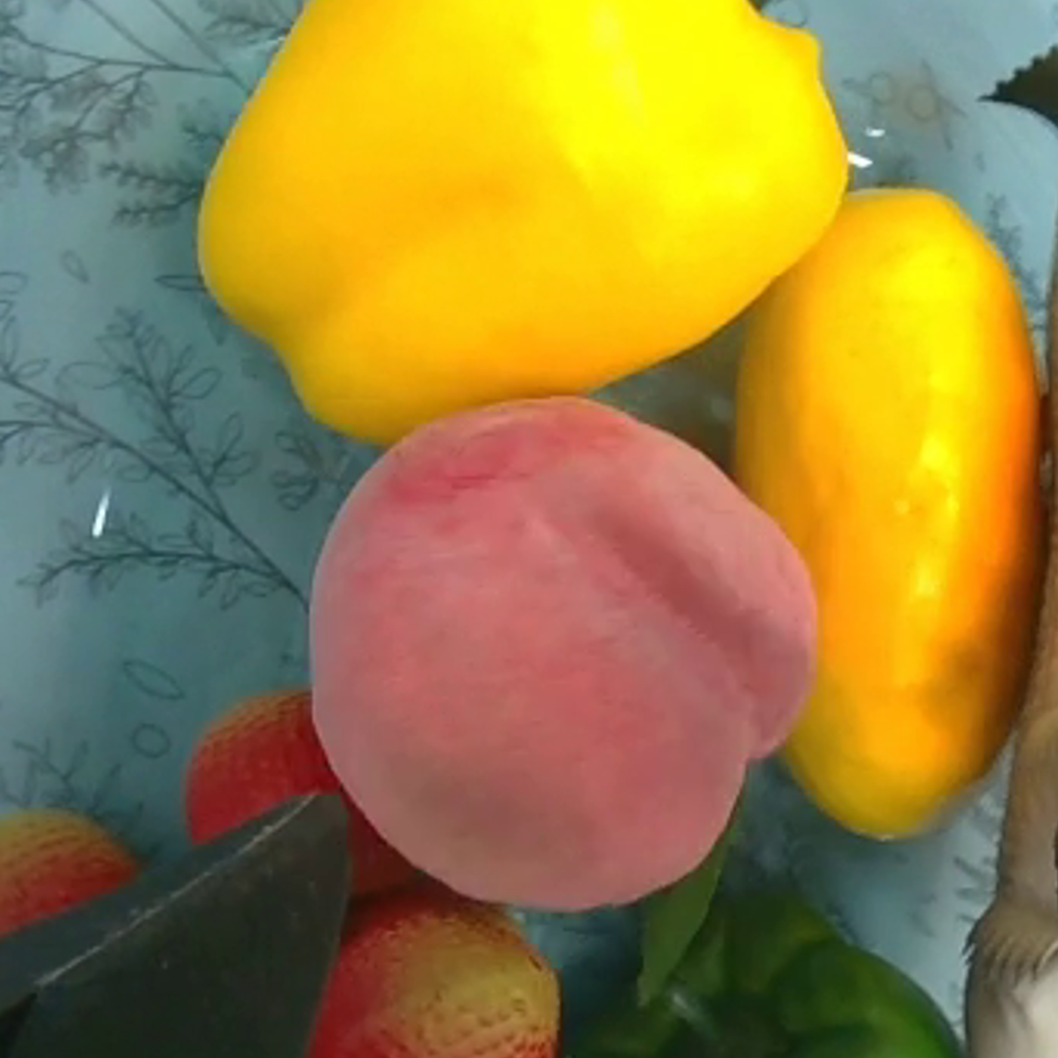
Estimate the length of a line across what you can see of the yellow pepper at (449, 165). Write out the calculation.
Actual size ~ 8.9 cm
Opposite edges: (198, 229), (819, 72)
Size in the image = sqrt((819 - 198)**2 + (229 - 72)**2) = 641 px
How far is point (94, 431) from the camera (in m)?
0.209
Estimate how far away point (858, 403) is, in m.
0.191
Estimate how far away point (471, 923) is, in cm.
17.5
